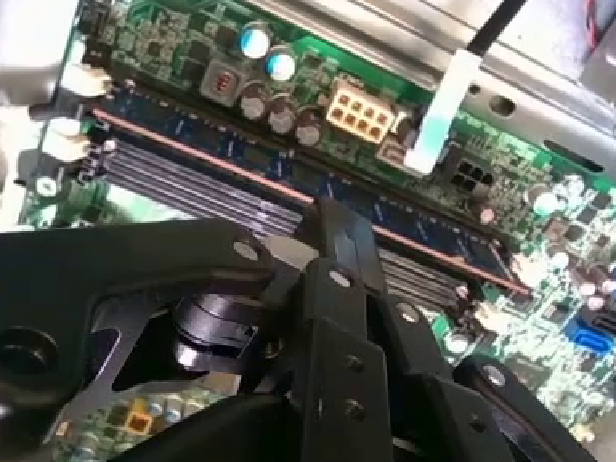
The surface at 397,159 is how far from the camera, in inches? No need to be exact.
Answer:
8in
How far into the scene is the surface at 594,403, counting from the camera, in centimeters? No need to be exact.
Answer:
26cm
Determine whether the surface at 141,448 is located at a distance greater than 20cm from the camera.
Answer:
No
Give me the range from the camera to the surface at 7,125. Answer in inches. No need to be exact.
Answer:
8in
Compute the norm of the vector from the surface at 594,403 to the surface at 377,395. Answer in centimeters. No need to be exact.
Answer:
21cm
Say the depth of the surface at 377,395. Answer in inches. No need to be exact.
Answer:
3in
